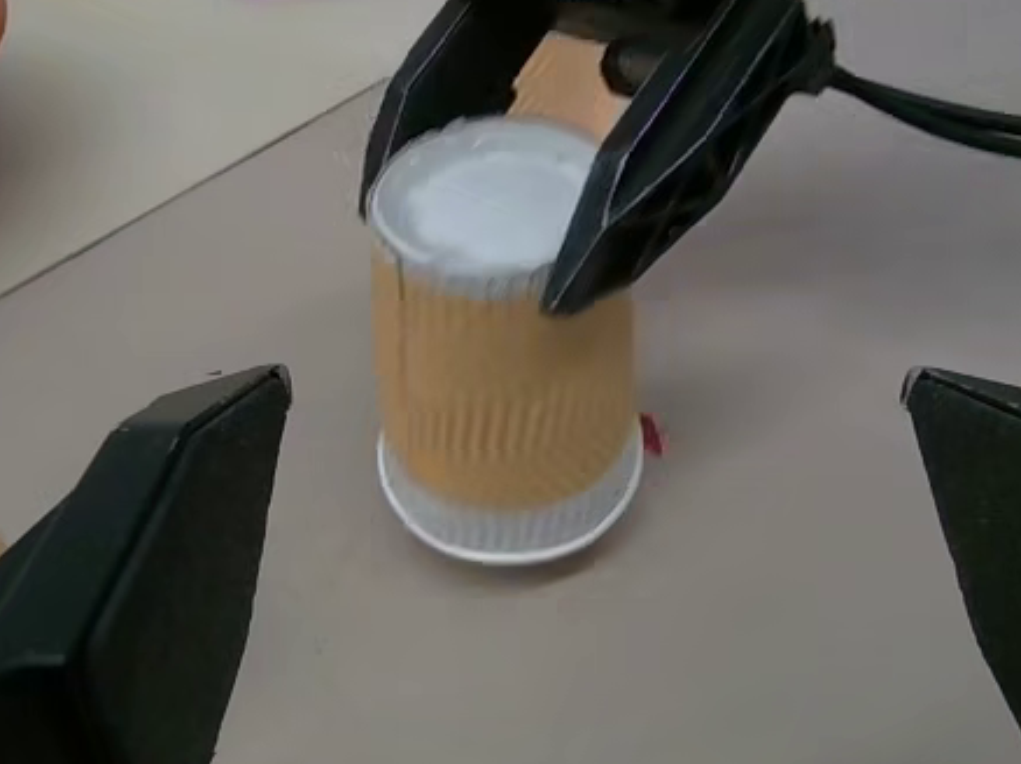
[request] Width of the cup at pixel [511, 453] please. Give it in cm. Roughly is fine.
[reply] 6 centimeters
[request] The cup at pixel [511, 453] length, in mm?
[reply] 104 millimeters
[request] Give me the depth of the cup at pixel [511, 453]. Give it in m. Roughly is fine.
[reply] 0.21 meters
